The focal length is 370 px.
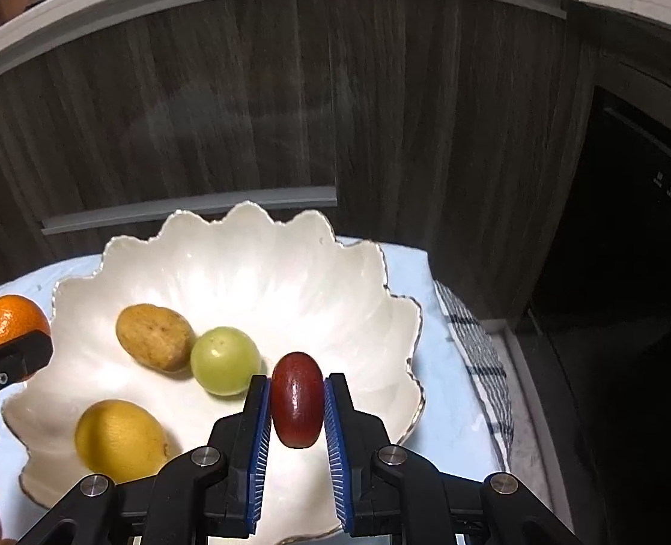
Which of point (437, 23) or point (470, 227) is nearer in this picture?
point (437, 23)

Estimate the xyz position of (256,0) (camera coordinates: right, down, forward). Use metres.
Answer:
(-0.089, -0.347, 0.369)

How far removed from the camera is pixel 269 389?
11.3 centimetres

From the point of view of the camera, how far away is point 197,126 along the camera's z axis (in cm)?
48.2

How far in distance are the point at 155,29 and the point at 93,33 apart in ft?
0.325

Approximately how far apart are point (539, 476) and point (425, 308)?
60.9 centimetres

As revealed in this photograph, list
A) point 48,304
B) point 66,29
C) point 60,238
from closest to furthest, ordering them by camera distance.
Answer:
point 48,304 → point 66,29 → point 60,238

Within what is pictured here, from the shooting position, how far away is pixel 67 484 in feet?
0.496

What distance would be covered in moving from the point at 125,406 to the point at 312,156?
1.433 feet

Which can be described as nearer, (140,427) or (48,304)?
(140,427)

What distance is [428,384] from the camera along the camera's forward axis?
0.247 meters

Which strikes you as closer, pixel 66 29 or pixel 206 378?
pixel 206 378

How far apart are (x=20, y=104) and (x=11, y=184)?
0.174m

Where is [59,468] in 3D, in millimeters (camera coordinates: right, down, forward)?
(-167, 121, 157)

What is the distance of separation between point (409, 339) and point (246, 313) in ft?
0.490

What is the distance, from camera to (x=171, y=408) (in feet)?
0.774

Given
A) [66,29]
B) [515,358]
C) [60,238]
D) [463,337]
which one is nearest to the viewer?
[463,337]

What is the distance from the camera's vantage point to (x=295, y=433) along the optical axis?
0.110 meters

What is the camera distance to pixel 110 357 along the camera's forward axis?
0.257 m

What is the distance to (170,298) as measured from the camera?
11.80 inches

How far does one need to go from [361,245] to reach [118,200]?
491 millimetres

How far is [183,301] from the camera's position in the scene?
302mm

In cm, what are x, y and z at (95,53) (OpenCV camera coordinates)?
(-32.8, -32.1, 37.7)
